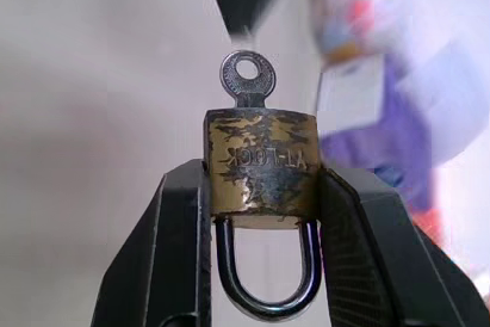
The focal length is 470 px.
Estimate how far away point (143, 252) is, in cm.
6.7
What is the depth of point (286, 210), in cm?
8.8
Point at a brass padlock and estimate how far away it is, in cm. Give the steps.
Position in the image: (261, 152)
Edges: (252, 51), (279, 319)
Span in pixels = √((279 - 252)² + (319 - 51)²) = 269 px
True span ≈ 5.8 cm
Depth = focal length · true span / span in pixels = 470 · 5.8 / 269 = 10.1 cm
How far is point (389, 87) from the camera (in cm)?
34.3
